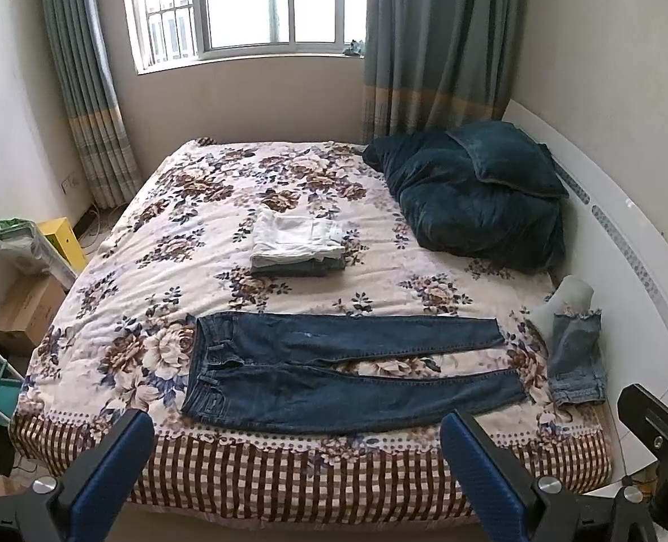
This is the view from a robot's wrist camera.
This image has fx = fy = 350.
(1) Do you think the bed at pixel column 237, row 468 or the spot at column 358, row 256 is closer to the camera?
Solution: bed at pixel column 237, row 468
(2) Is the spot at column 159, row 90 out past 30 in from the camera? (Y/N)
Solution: Y.
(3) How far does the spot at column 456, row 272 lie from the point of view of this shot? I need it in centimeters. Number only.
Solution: 113.7
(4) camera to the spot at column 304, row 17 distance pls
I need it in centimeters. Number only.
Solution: 162.9
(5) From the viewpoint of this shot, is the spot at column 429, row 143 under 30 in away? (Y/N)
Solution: N.
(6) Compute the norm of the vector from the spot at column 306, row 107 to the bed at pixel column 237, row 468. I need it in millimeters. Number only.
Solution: 1906
